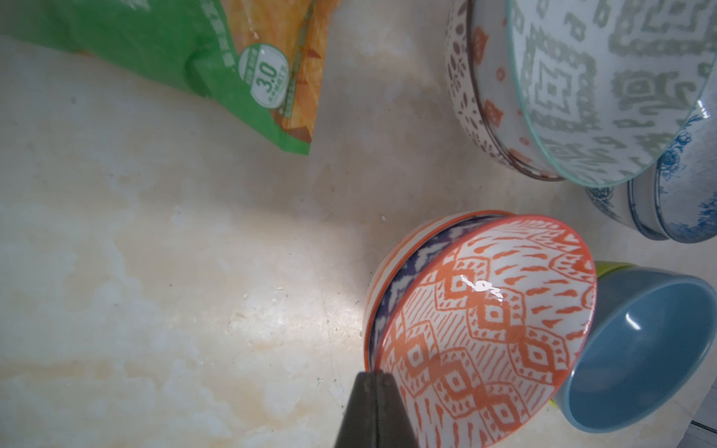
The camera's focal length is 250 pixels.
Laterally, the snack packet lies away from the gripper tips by four centimetres to the left.
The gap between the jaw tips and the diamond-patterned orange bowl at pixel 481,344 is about nine centimetres.
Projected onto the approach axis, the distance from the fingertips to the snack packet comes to five centimetres.
